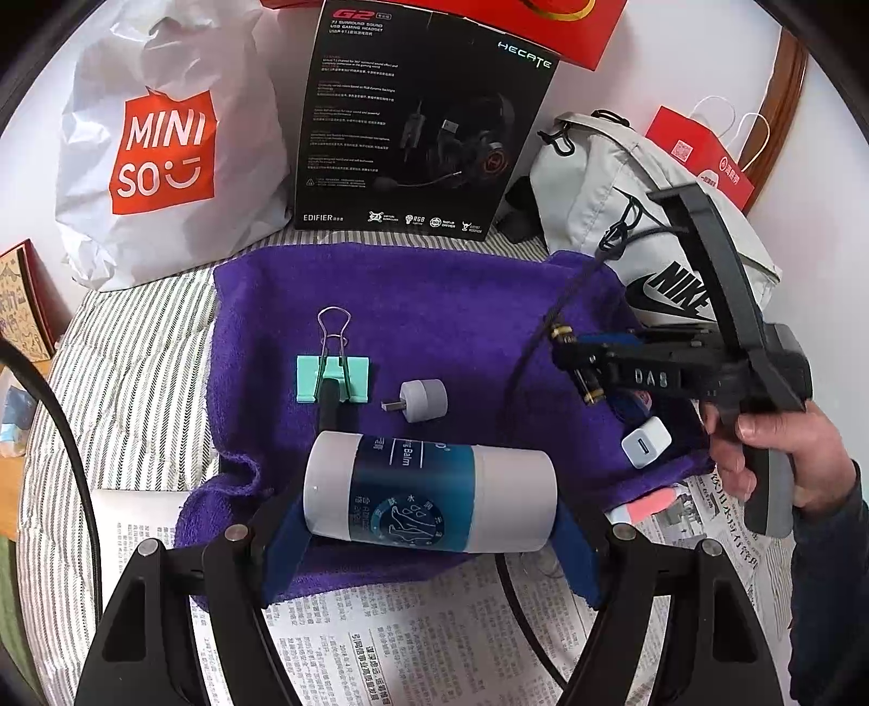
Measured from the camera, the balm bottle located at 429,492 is 8.9 centimeters away.
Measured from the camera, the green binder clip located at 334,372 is 18.1 centimeters away.
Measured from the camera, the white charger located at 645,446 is 20.0 centimeters away.
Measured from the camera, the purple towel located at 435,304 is 25.7 centimeters away.
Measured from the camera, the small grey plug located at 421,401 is 17.9 centimeters away.
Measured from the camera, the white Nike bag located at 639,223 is 26.4 centimeters away.
